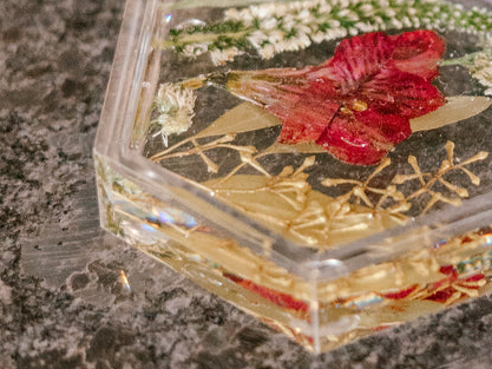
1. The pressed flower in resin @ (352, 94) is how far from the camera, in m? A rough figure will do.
approximately 0.51m
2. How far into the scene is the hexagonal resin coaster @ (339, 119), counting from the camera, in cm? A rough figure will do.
approximately 51cm
